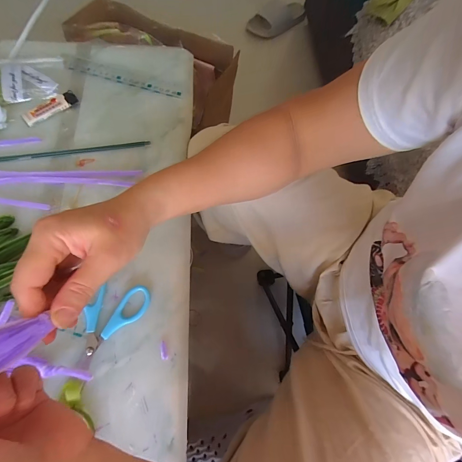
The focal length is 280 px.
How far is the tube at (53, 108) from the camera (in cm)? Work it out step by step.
Edge pixels: (23, 120), (75, 95)
Real size ≈ 8.2 cm
Size in pixels = √((75 − 23)² + (120 − 95)²) = 58 px
Distance from the camera = focal length × real size / size in pixels = 280 × 8.2 / 58 = 39.6 cm
